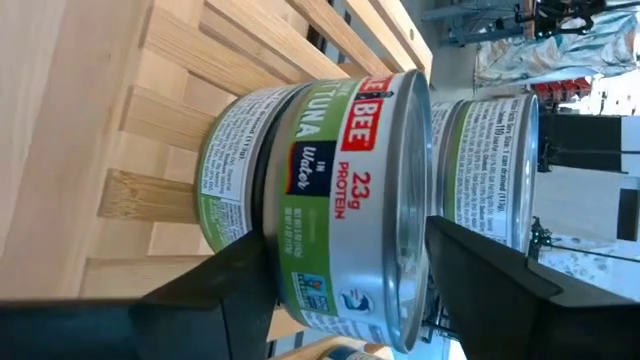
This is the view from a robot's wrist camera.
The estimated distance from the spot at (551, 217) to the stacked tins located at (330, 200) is 3854 mm.
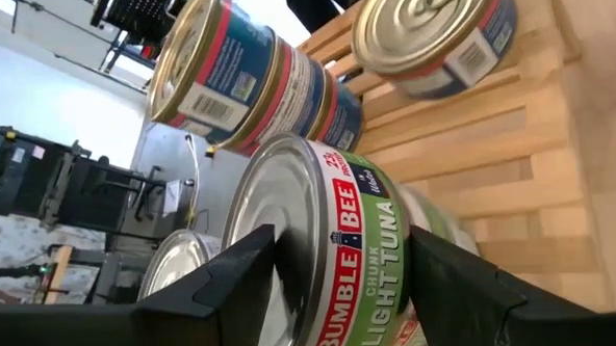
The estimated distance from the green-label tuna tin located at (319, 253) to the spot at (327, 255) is 2 mm.
